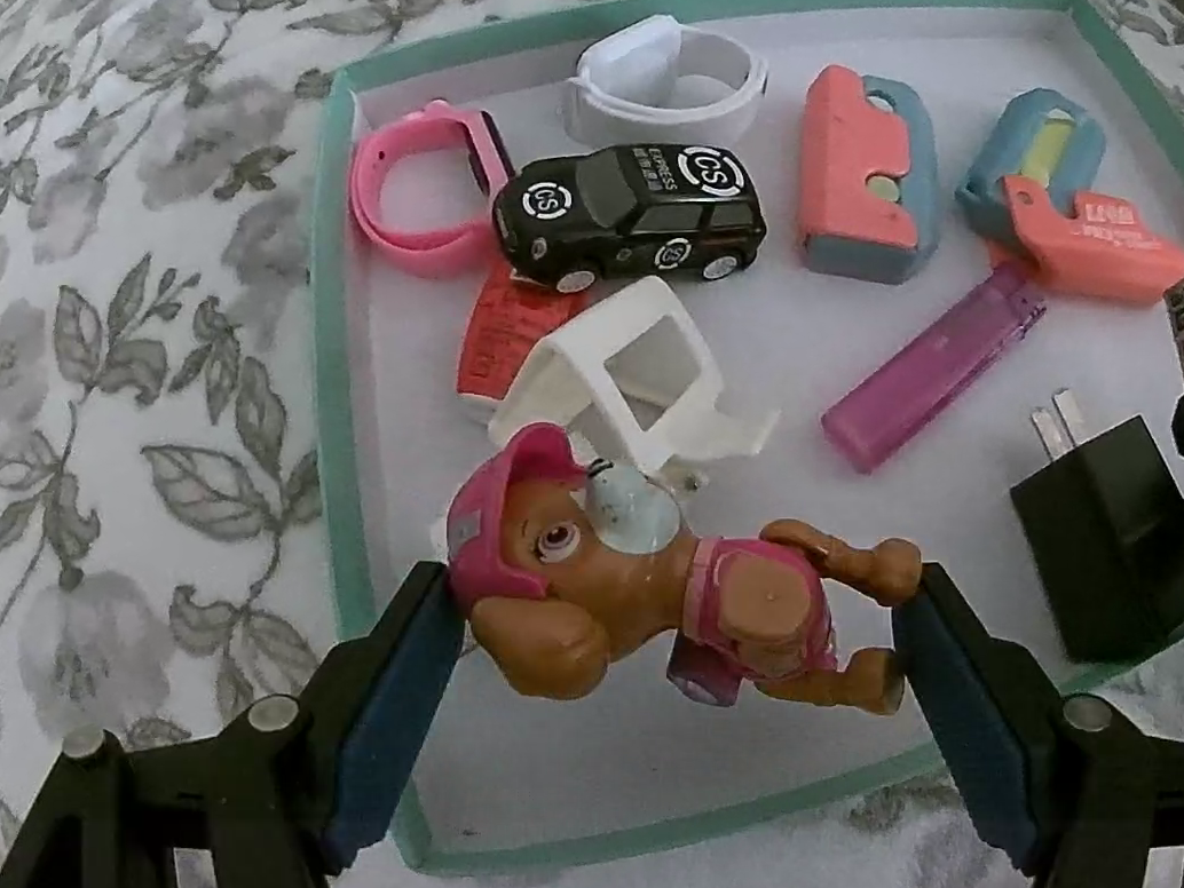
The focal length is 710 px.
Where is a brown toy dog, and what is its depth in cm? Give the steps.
Pixel: (576, 565)
Endpoints: (450, 546), (825, 604)
Size in the image = √((825 - 450)² + (604 - 546)²) = 379 px
True size ≈ 5.6 cm
Distance from the camera = focal length × true size / size in the image = 710 × 5.6 / 379 = 10.5 cm
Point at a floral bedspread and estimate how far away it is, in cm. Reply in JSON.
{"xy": [105, 462], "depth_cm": 17.5}
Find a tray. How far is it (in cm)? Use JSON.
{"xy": [519, 783], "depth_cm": 14.8}
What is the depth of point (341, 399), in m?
0.161
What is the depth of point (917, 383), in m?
0.177
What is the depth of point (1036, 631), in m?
0.162
